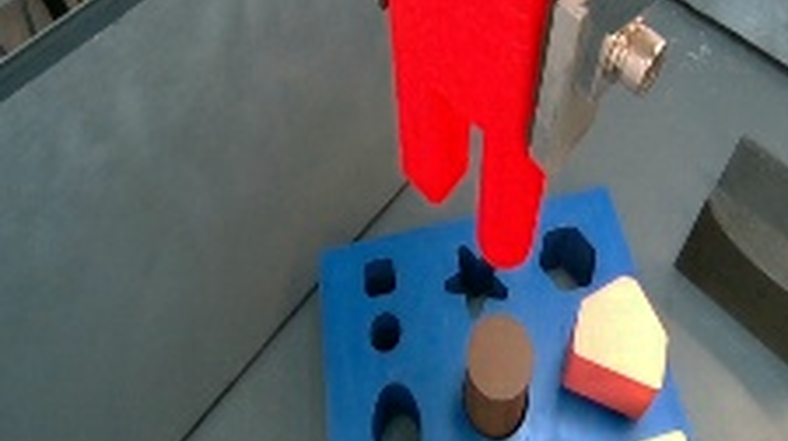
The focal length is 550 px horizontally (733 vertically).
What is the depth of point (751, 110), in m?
0.53
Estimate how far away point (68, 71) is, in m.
0.35
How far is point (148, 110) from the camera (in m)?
0.38
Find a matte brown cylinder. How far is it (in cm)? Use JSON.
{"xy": [499, 355], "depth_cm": 32.2}
